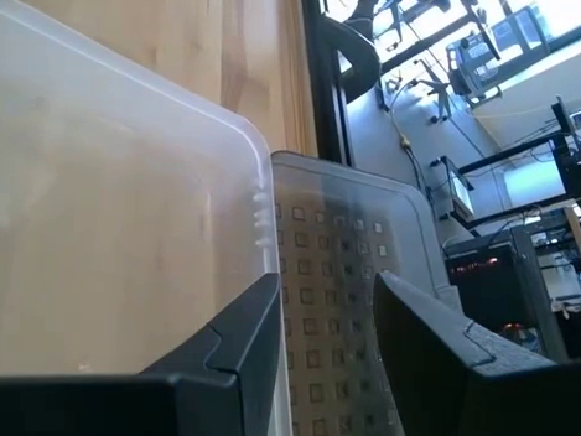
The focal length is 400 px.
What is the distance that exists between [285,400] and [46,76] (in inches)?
6.22

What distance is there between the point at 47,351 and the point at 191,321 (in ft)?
0.188

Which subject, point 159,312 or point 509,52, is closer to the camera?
point 159,312

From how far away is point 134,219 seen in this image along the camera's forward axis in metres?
0.171

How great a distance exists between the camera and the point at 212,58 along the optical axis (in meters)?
0.253

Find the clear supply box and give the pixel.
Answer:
(73,181)

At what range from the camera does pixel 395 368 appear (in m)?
0.086

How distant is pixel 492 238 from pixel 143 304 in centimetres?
272.5

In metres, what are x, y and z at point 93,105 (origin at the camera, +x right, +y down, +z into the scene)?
(-0.082, -0.047, 0.166)

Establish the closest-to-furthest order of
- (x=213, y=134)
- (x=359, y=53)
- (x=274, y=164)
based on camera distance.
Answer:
(x=213, y=134)
(x=274, y=164)
(x=359, y=53)

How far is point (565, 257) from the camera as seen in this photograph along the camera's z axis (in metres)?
2.597

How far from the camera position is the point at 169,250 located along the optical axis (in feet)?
0.586

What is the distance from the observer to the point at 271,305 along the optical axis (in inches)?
3.33

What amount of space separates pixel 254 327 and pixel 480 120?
4681 mm

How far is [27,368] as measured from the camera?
0.125 metres

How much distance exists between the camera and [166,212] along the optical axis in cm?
18.4

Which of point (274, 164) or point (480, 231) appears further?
point (480, 231)

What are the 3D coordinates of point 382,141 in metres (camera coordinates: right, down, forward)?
(0.635, -0.527, 2.784)
